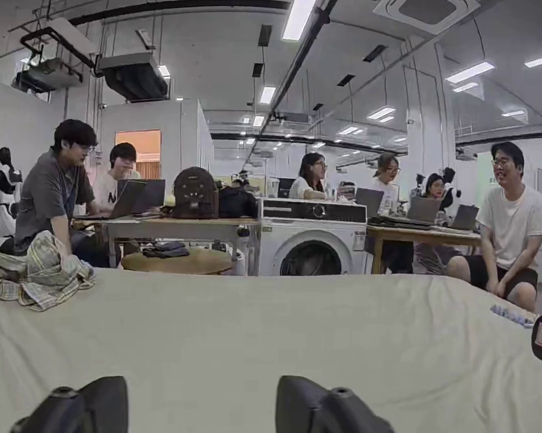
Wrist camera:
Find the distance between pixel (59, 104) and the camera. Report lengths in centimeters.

~446.3 cm

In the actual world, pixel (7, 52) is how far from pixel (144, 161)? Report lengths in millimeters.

~3995 mm

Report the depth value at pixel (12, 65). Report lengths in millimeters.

~3284 mm

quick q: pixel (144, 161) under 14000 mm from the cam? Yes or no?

yes

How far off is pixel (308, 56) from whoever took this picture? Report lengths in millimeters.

~7000 mm

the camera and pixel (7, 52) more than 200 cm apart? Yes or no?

yes

